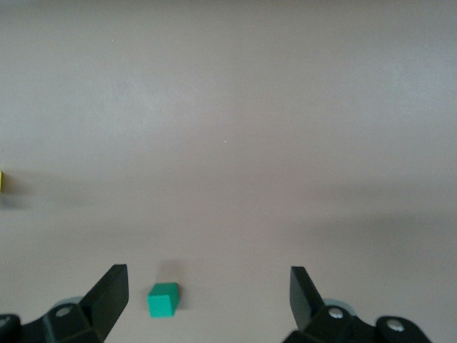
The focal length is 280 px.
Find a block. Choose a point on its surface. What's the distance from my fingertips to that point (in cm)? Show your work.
Where the fingertips would meet: at (212, 273), depth ≈ 16.4 cm
Block: at (164, 294), depth ≈ 55.0 cm
Forward = object depth - fingertip depth = 55.0 - 16.4 = 38.6 cm
Right of the fingertips ≈ -12.1 cm
Down from the fingertips ≈ 18.5 cm
Total distance = √(forward² + right² + down²) = √(38.6² + (-12.1)² + 18.5²) = 44.5 cm
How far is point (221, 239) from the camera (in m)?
0.573
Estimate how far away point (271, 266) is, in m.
0.573
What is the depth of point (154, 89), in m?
0.536
